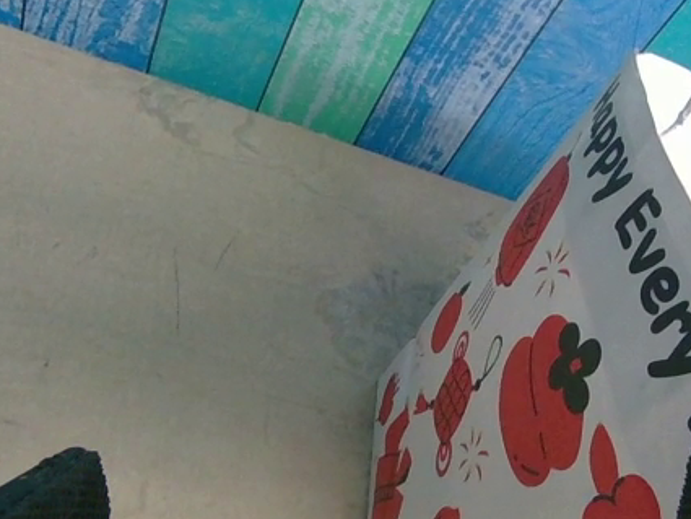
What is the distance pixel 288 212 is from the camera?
0.488m

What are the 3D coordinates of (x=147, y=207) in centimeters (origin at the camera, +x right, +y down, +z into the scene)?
(-13.2, -3.5, 43.5)

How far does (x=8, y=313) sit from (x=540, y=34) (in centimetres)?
44.3

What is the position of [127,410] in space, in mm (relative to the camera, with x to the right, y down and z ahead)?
(-115, 80, 343)

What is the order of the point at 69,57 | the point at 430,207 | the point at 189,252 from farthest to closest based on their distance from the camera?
the point at 430,207, the point at 69,57, the point at 189,252

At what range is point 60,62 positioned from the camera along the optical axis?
48.7 cm

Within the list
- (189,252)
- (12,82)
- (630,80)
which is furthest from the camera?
(12,82)

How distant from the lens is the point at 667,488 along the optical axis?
0.154 meters

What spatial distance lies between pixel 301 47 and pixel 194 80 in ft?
0.316

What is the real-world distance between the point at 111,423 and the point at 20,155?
0.193 meters

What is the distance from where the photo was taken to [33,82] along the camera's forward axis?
0.462m

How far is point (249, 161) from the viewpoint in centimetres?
50.5

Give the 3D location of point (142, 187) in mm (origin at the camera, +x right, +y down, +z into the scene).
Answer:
(-138, -49, 443)

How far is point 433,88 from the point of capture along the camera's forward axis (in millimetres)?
560

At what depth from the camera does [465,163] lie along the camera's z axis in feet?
2.039

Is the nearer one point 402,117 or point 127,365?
point 127,365

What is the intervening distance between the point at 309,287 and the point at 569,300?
0.848ft

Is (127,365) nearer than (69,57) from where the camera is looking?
Yes

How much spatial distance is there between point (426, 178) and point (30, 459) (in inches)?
15.81

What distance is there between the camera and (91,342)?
0.359 metres

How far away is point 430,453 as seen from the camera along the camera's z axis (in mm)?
282

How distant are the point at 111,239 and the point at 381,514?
0.233 m

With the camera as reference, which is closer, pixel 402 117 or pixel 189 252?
pixel 189 252
